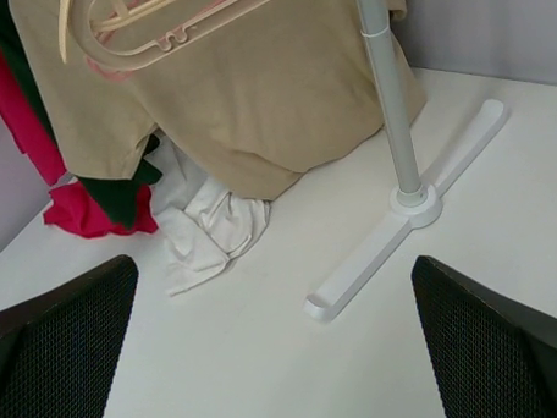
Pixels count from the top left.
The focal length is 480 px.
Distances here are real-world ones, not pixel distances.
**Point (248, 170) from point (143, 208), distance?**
193 mm

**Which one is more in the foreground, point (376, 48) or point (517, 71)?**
point (376, 48)

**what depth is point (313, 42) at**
592 mm

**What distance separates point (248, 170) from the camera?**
621 mm

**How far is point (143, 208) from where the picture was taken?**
714 mm

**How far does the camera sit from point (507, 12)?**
613 mm

